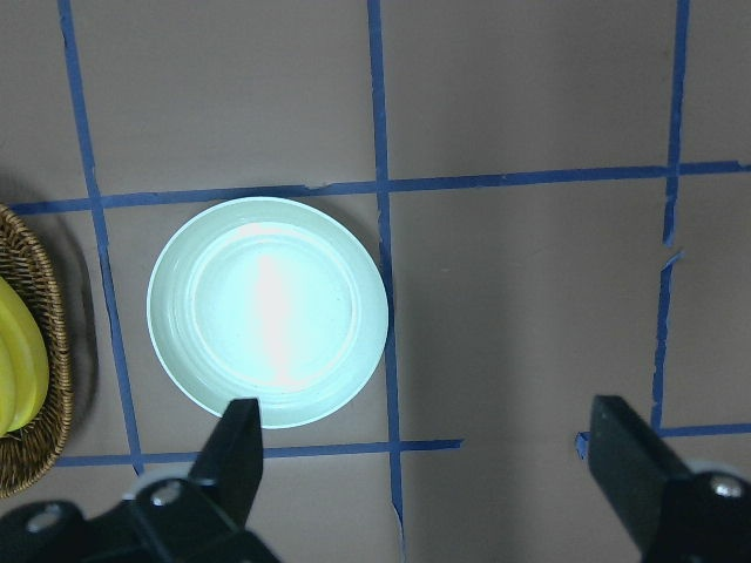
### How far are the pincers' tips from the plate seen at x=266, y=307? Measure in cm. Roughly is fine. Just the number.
33

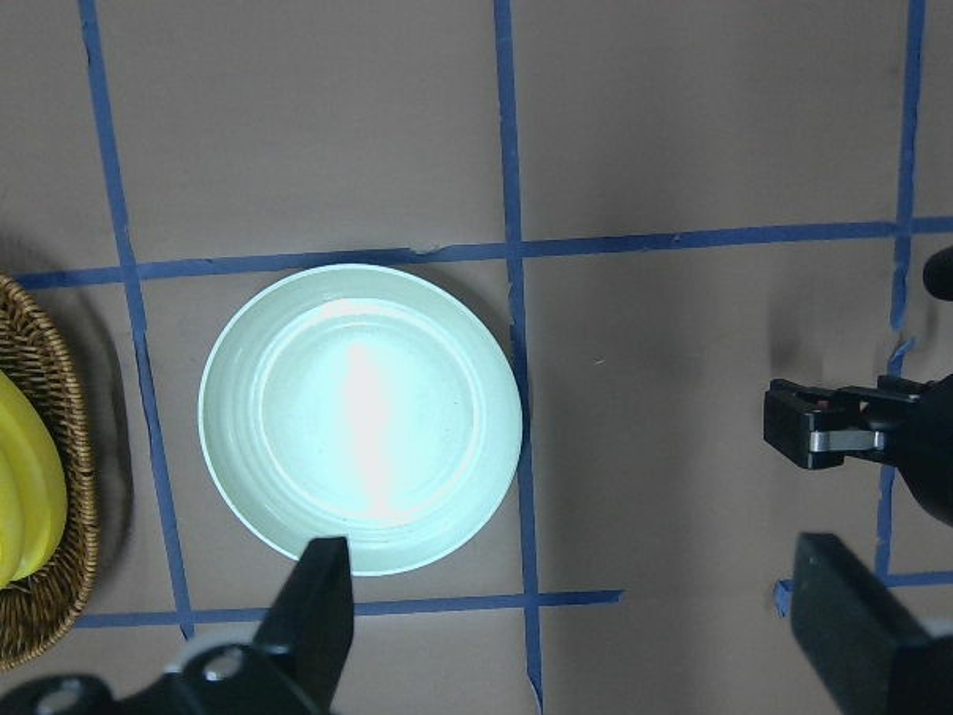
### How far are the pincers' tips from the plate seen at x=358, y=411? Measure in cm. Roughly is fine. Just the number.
33

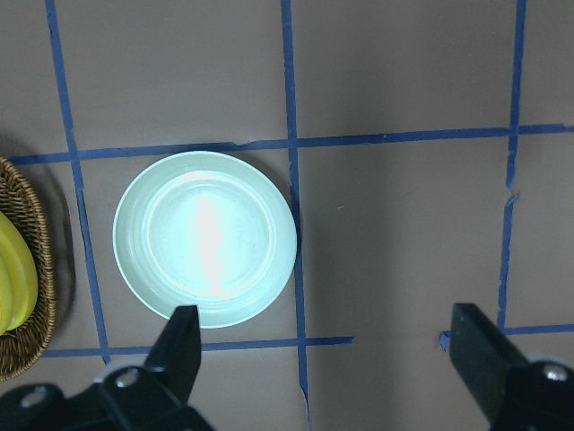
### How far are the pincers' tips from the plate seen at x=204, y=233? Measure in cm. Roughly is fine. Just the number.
33

